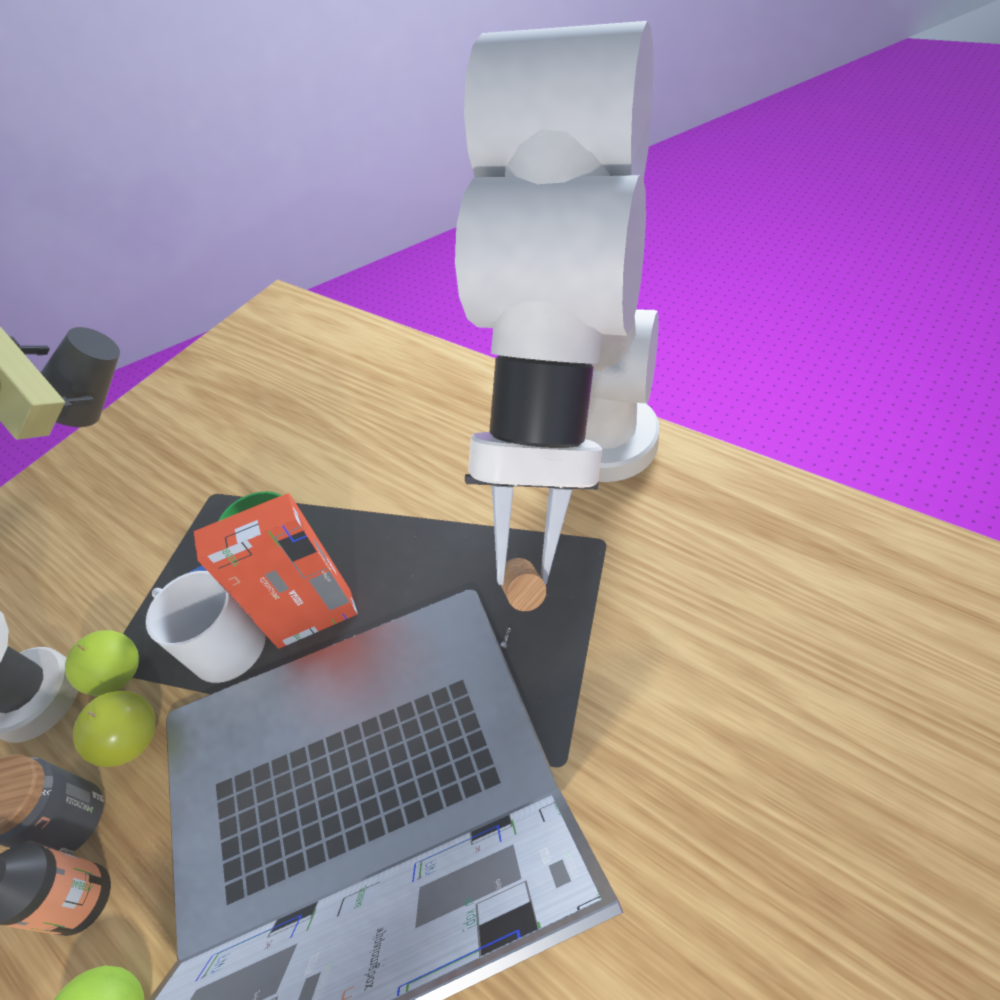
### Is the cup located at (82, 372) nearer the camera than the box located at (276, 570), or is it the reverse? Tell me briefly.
The box, it seems.

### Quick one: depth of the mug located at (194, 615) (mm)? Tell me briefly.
Depth: 769mm.

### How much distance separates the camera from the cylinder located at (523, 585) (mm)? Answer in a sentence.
That's 506mm.

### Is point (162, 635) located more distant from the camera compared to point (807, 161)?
No

